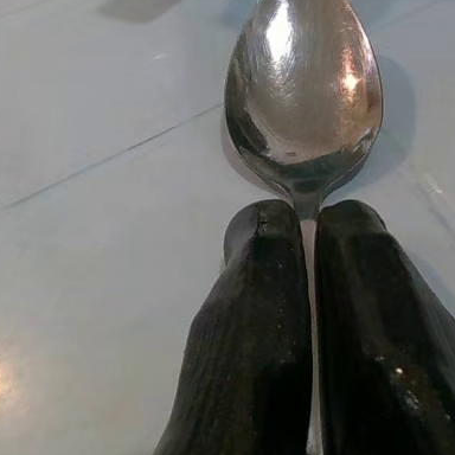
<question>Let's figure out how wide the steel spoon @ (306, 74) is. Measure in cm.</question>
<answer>~4.6 cm</answer>
